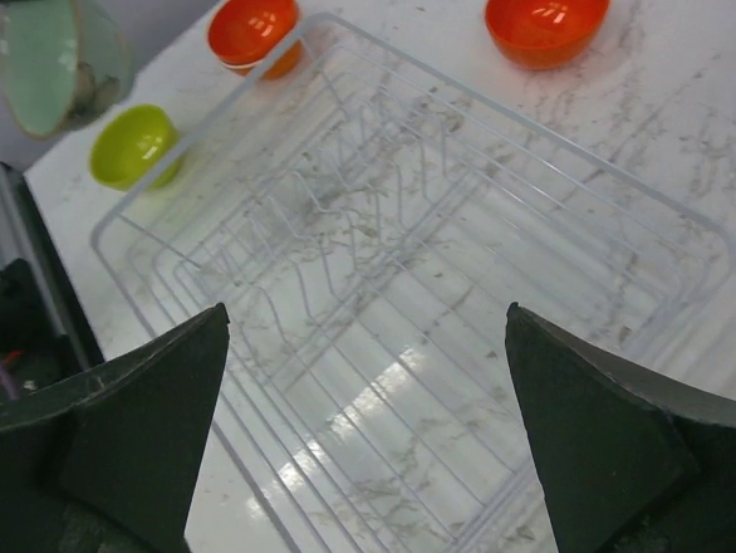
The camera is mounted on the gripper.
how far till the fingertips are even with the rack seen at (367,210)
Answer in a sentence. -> The along-axis distance from the fingertips to the rack works out to 27cm.
